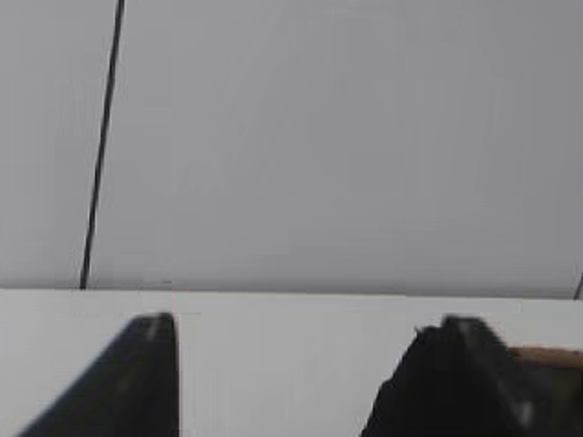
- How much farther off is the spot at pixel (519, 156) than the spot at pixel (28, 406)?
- Around 0.123 m, I think.
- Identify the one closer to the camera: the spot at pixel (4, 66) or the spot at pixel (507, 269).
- The spot at pixel (4, 66) is nearer the lens.
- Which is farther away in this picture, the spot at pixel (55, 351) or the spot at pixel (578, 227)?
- The spot at pixel (578, 227) sits farther back.
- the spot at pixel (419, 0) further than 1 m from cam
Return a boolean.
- false
